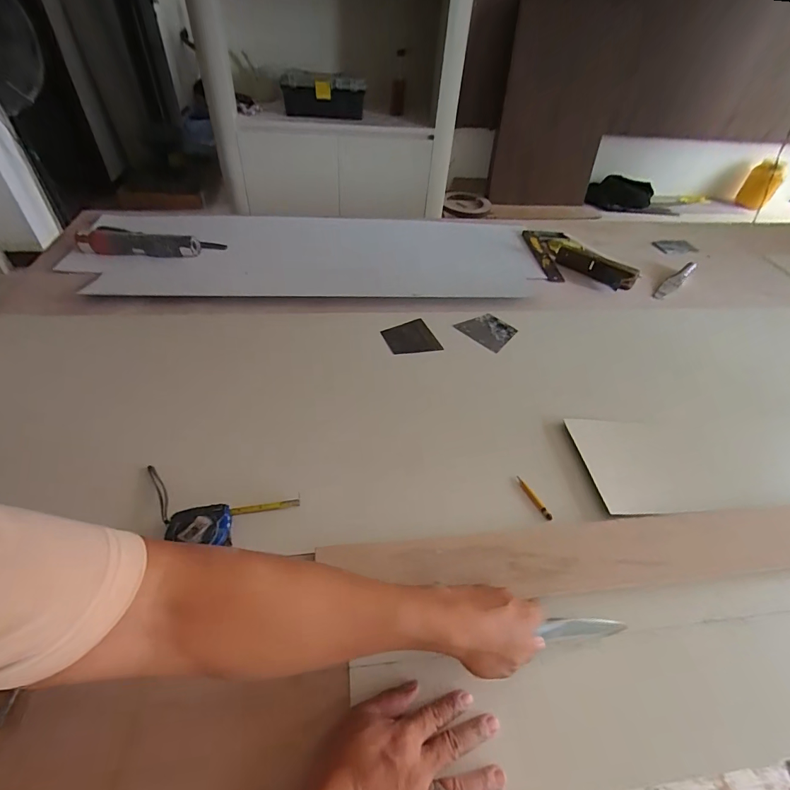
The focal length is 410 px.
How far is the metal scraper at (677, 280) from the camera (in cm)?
102.6
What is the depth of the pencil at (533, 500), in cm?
57.1
